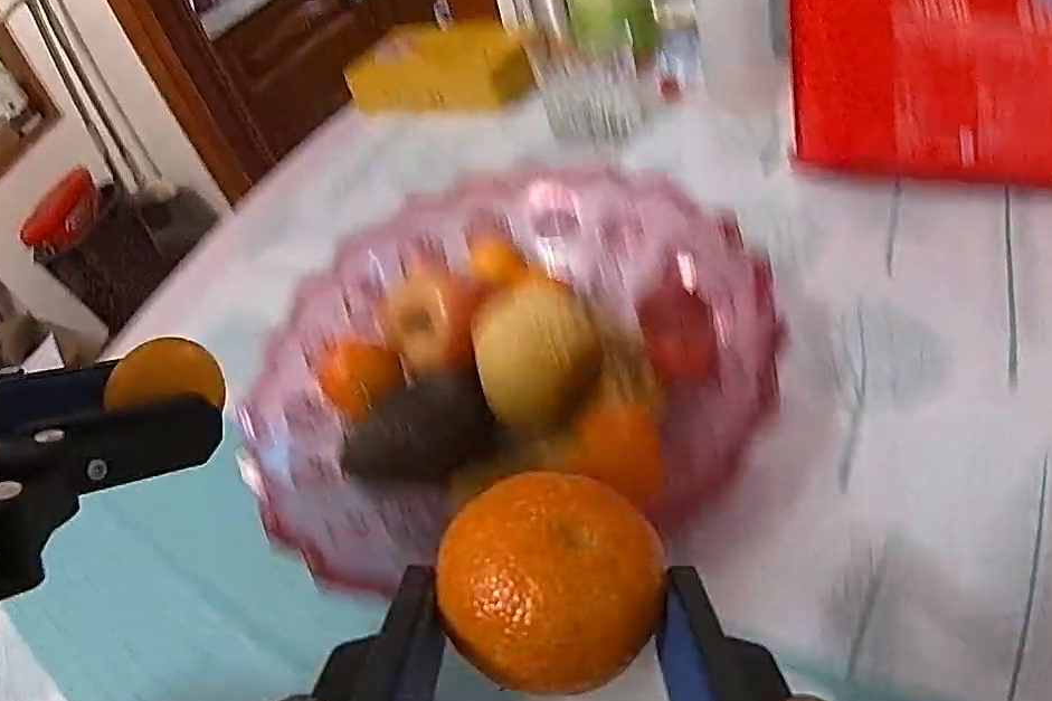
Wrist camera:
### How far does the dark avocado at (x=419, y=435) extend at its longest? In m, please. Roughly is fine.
0.08 m or so.

